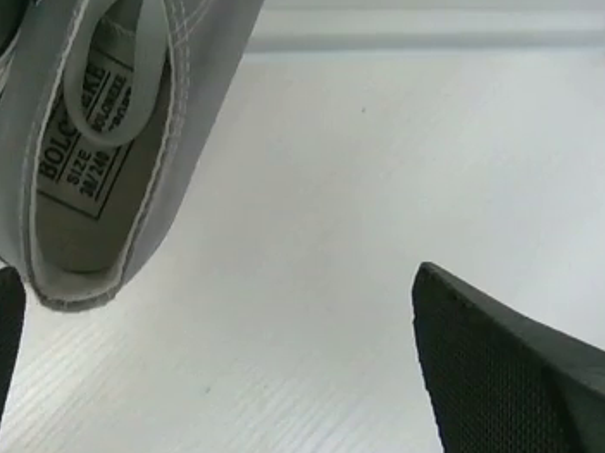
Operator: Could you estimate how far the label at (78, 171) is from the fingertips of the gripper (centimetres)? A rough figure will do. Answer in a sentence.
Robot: The distance separating the label at (78, 171) from the fingertips is 12 centimetres.
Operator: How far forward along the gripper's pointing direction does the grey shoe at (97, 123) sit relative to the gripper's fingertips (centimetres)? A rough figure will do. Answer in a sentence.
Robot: Projected onto the approach axis, the distance from the fingertips to the grey shoe at (97, 123) comes to 10 centimetres.
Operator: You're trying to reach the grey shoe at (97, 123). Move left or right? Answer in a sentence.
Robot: Compared with the jaws, the grey shoe at (97, 123) is off to the left.
